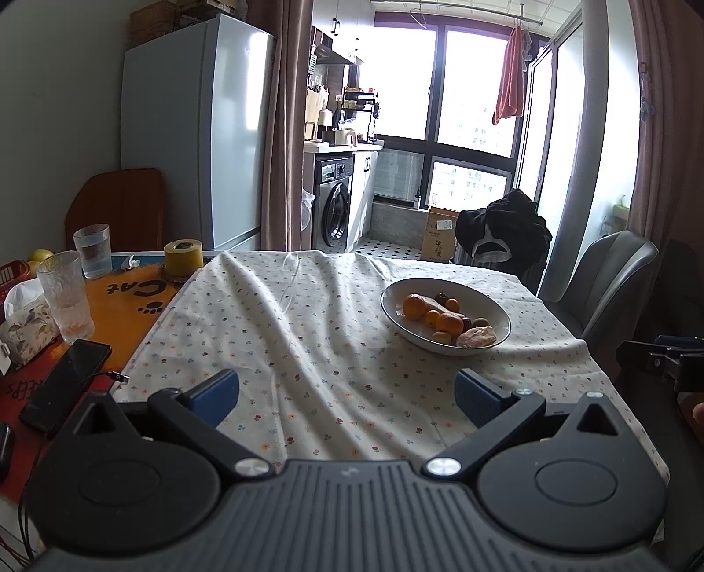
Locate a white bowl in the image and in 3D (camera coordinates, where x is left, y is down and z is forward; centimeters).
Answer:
(396, 294), at (-8.1, 0.1, 53.2)

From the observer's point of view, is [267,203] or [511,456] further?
[267,203]

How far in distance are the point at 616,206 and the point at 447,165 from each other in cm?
192.9

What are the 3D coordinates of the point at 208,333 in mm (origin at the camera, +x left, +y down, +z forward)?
(197, 56, 433)

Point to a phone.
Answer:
(66,381)

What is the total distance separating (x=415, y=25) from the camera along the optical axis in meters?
2.21

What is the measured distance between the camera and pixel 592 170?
3.485 ft

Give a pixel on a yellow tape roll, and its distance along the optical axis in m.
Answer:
(184, 256), 0.574 m

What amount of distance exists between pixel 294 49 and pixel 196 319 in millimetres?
1270

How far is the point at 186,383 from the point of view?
0.34 m

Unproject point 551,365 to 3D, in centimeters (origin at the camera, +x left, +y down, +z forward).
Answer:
(-32.1, 11.2, 43.1)

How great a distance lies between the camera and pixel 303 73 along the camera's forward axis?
1.22 m

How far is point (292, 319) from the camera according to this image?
1.606 feet

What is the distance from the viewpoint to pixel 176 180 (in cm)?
102.3

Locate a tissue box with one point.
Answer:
(27, 328)

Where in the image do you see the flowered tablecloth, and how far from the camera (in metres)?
[286,335], 0.433 metres

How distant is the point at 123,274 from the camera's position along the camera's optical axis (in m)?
0.57

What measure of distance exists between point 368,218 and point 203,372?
2819 mm

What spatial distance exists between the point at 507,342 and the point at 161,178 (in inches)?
46.84

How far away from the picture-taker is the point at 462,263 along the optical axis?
1.49 m

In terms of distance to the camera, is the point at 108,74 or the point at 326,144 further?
the point at 326,144

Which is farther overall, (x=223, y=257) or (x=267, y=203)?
(x=267, y=203)
